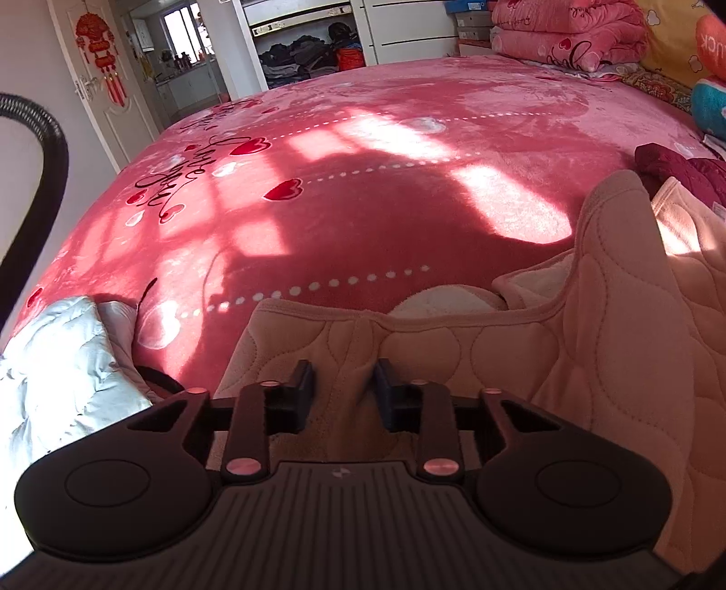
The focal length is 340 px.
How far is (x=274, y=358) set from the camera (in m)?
0.140

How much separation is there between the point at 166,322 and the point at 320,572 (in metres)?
0.298

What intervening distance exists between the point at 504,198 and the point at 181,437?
0.348 meters

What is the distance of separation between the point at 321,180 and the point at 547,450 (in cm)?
39.7

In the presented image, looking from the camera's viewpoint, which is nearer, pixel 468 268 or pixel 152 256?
pixel 468 268

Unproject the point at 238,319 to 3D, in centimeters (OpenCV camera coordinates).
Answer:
(-8.6, 2.5, 26.7)

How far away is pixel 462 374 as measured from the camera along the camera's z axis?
13.8 centimetres

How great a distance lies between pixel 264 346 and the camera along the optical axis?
143mm

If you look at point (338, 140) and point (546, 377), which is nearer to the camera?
point (546, 377)

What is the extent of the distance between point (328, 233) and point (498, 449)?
279mm

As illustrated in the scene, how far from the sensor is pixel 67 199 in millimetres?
1355

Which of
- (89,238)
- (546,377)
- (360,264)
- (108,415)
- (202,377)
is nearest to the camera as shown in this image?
(546,377)

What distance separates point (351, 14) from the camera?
1710 millimetres

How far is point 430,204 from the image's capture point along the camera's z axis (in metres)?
0.330

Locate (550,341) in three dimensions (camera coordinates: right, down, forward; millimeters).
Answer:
(98, 25, 138)

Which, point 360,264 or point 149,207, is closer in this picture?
point 360,264

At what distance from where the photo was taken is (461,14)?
5.054 feet

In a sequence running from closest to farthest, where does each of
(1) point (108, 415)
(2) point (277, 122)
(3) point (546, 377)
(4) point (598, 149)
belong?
(3) point (546, 377) → (1) point (108, 415) → (4) point (598, 149) → (2) point (277, 122)

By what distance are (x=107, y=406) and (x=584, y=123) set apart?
28.94 inches

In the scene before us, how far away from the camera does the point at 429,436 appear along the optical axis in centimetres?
7.1

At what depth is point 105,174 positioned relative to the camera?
1.688 metres

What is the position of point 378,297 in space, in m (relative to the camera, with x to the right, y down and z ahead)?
(0.026, 0.007, 0.258)

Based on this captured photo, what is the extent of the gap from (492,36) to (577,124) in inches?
44.63
